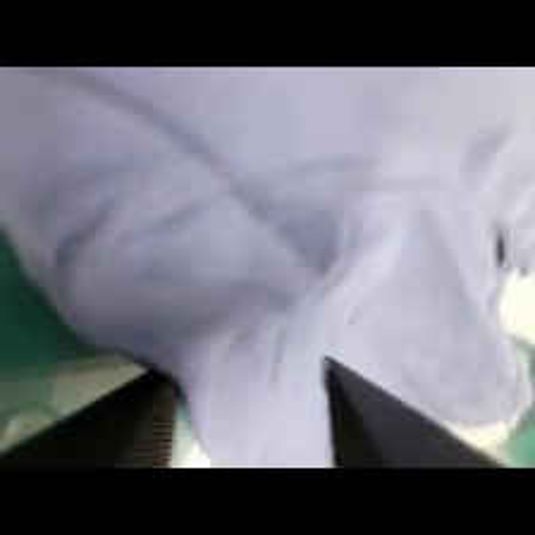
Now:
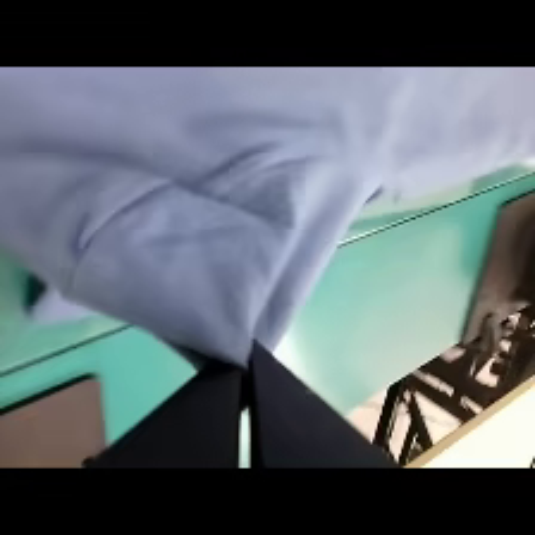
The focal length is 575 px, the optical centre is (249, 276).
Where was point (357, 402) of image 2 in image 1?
out of view
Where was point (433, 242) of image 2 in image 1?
out of view
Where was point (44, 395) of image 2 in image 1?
out of view
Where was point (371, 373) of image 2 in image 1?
out of view
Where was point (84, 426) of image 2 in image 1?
out of view
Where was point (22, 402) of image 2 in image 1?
out of view
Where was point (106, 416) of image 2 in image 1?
out of view
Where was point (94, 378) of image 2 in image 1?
out of view
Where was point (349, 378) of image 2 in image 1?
out of view
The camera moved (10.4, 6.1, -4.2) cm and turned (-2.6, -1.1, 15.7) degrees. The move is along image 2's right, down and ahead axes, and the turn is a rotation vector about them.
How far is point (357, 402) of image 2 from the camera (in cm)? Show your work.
In image 1: out of view, so can't triangulate
Depth by eye ≈ 50.5 cm
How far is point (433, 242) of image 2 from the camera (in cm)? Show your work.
In image 1: out of view, so can't triangulate
Depth by eye ≈ 49.0 cm
